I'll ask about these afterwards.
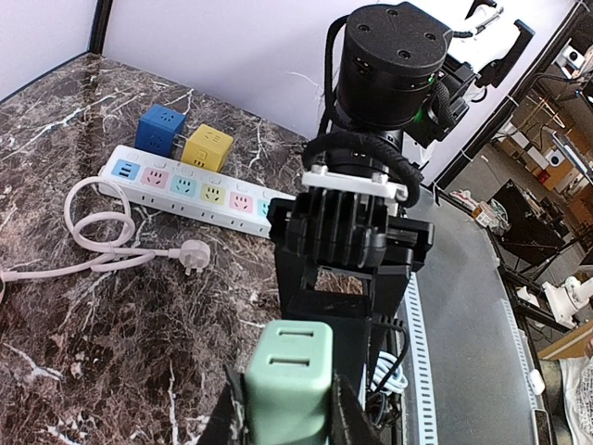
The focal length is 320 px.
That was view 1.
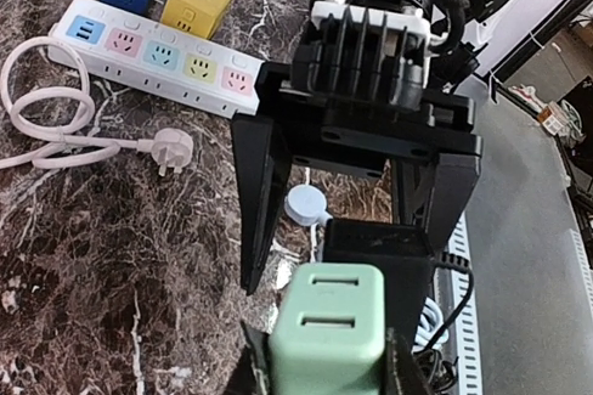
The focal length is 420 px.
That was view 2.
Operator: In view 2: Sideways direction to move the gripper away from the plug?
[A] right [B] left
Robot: A
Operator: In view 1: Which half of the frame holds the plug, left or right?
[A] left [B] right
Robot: A
